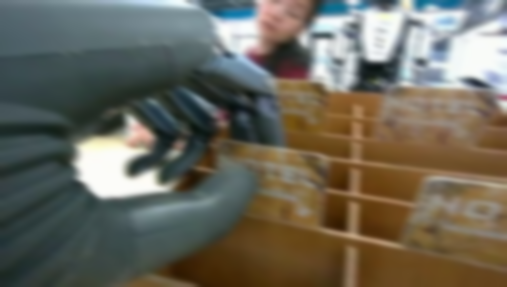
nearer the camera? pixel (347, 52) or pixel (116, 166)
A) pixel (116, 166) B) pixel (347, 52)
A
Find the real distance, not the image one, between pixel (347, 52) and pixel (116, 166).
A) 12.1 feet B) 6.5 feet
B
